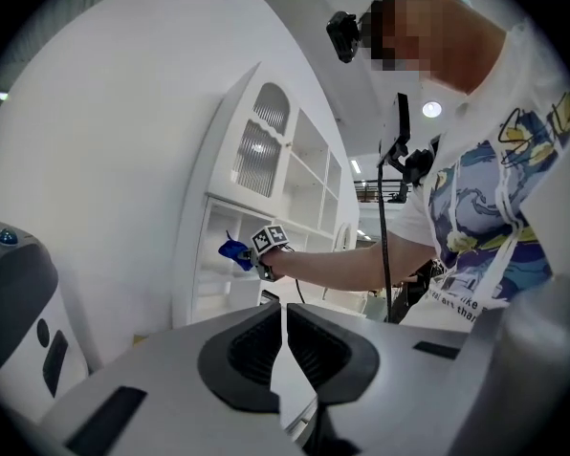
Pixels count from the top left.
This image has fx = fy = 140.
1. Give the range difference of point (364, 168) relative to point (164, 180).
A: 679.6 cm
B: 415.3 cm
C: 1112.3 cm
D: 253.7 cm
B
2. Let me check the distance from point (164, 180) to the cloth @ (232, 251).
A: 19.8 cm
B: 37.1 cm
B
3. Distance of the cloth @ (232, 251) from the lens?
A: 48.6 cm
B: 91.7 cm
A
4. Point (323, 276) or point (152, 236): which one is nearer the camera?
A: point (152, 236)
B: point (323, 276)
B
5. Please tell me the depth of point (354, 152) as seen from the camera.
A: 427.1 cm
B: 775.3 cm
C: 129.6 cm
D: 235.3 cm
A
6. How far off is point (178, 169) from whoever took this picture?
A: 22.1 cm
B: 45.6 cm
B
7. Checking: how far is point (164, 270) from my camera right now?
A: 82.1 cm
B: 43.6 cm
B
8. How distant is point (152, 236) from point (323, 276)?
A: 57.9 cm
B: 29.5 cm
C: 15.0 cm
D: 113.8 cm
A
